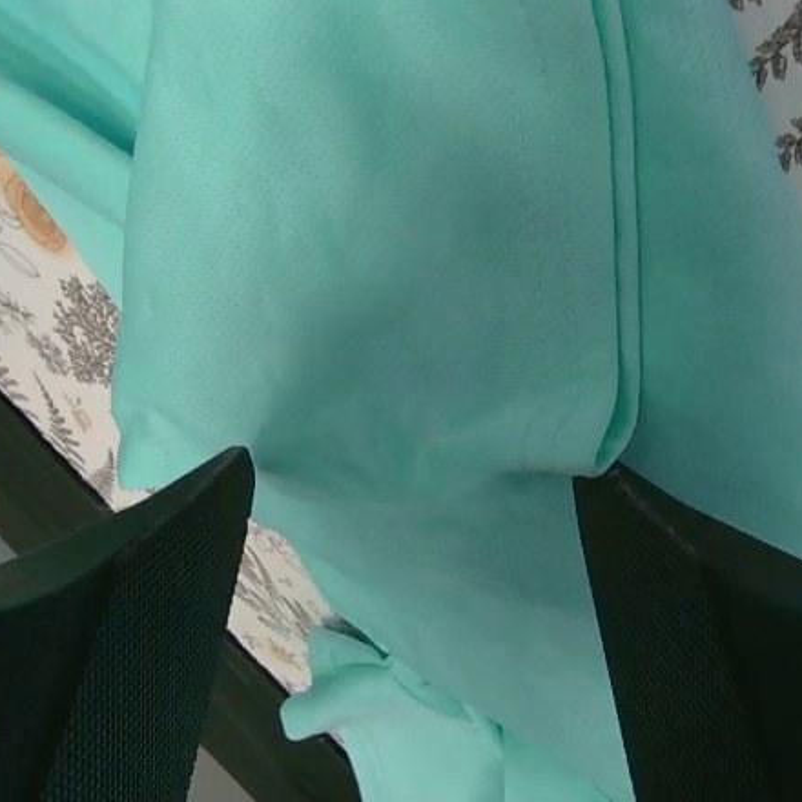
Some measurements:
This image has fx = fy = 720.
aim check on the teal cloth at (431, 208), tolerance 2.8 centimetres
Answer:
no
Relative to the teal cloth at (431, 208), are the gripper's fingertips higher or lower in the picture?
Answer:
In the picture, the gripper's fingertips appear lower than the teal cloth at (431, 208).
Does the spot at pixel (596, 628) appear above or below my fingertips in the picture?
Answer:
The spot at pixel (596, 628) appears below the fingertips in the picture.
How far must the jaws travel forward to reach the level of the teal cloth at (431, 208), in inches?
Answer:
1.3 inches in the pointing direction.
